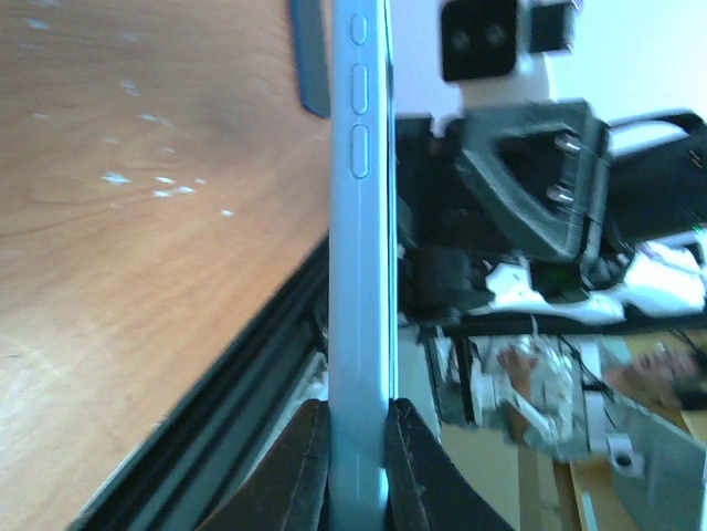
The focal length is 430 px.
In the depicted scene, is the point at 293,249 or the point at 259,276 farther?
the point at 293,249

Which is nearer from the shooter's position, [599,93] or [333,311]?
[333,311]

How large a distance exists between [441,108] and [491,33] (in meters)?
0.483

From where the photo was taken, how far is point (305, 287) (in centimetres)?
41.3

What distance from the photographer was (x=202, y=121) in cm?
29.1

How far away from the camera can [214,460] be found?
270 millimetres

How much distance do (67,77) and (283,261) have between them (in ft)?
0.693

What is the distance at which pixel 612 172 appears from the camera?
24.2cm

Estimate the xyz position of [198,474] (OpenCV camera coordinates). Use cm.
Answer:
(-9.0, 12.3, 25.6)

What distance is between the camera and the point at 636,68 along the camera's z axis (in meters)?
0.578

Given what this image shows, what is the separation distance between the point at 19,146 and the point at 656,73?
0.710m

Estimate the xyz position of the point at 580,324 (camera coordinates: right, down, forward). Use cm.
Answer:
(35.5, 8.9, 66.2)

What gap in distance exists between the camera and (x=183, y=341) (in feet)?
0.843

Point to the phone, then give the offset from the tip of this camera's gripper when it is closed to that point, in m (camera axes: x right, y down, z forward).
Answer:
(359, 277), offset (0.000, -0.033, -0.012)

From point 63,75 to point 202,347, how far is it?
0.163m

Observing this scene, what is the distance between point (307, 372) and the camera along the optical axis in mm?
397

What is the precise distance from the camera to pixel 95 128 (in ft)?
0.695

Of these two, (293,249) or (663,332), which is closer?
(293,249)
